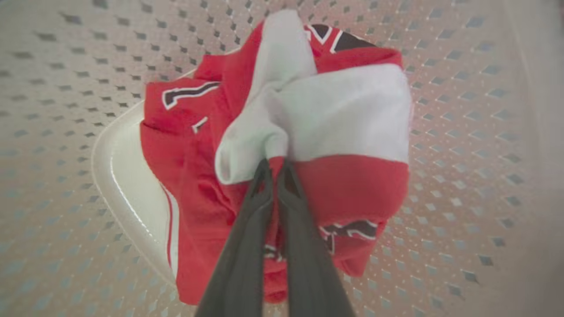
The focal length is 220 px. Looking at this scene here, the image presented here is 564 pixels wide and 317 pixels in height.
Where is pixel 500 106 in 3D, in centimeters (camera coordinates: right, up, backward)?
(13.0, 2.8, -12.3)

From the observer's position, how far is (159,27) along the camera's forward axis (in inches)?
4.37

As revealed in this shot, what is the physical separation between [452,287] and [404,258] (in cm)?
4.0

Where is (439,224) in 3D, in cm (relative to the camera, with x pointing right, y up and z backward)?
(13.2, -5.9, -17.6)

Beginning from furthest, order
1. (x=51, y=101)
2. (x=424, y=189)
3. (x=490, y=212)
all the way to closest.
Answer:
(x=424, y=189)
(x=490, y=212)
(x=51, y=101)

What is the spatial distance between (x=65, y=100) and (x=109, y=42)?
4.8cm

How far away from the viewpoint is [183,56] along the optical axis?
143 millimetres

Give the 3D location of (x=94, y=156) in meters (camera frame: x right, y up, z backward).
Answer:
(-0.144, -0.003, -0.166)

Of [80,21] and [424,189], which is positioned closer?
[80,21]

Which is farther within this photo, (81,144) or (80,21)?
(81,144)

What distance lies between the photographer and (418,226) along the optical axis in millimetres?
191

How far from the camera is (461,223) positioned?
0.16 meters

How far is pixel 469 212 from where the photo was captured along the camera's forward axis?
15.8cm

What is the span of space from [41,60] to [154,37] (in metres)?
0.05

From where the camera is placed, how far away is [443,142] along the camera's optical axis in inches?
6.77

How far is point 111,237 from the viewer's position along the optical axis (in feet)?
0.55

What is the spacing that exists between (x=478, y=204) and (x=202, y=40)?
0.22 metres

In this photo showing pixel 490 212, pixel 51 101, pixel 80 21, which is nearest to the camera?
pixel 80 21

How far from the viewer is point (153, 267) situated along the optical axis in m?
0.19

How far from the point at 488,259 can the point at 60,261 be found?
274mm

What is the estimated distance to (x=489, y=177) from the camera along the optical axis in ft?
0.47

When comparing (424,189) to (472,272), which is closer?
(472,272)

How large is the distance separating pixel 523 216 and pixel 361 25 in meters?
0.16
